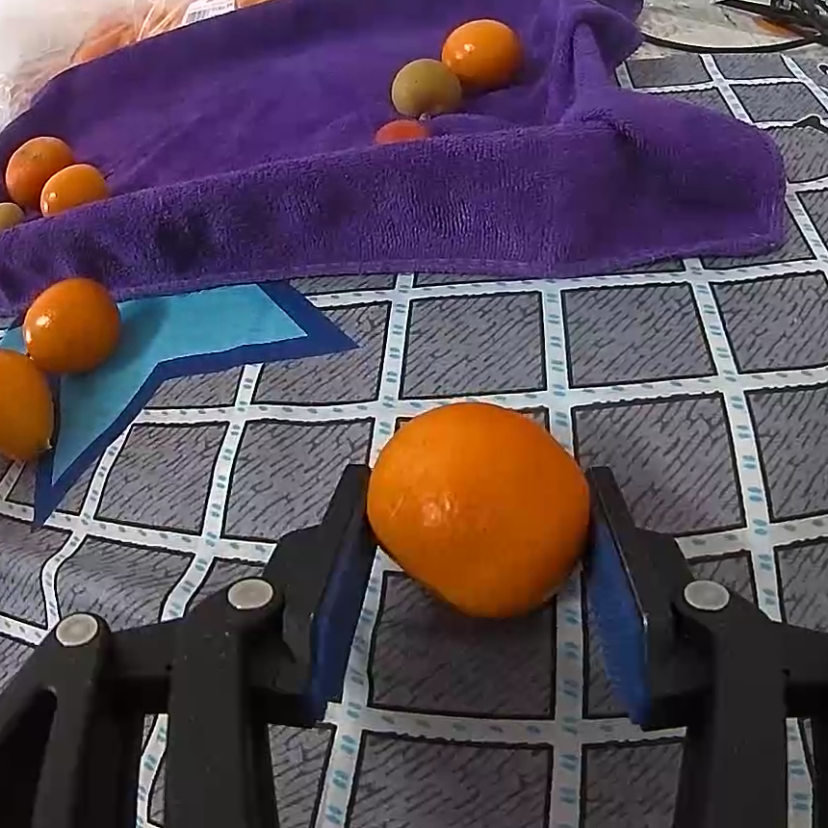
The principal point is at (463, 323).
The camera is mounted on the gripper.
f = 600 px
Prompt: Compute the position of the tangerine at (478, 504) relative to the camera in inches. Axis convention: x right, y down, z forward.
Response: [0.0, 1.1, 3.6]

